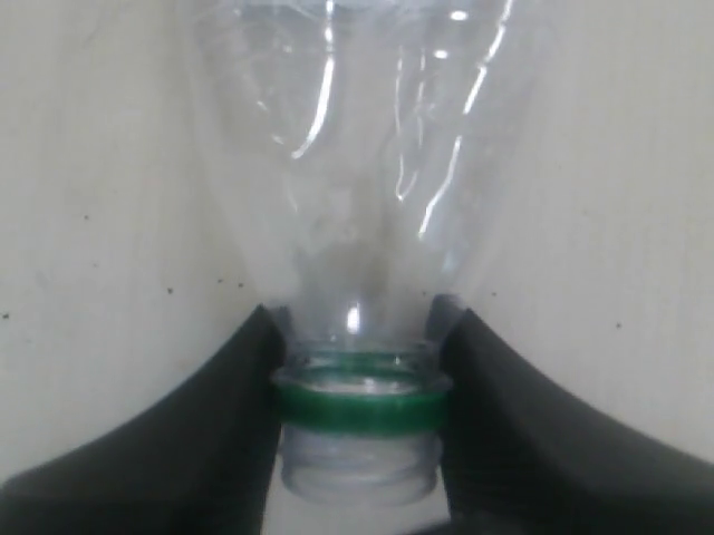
Question: What's the length of the vector from the spot at x=163, y=354 to the spot at x=195, y=95? Answer in millimeters.
Answer: About 66 mm

Question: Camera distance of the spot at x=163, y=354? Answer in millimeters.
Answer: About 136 mm

Question: I'd like the distance from the camera to the spot at x=291, y=166. Answer in millimeters.
Answer: About 138 mm

Question: what is distance between the spot at x=183, y=279 and the spot at x=278, y=46
Answer in millimeters.
Answer: About 64 mm

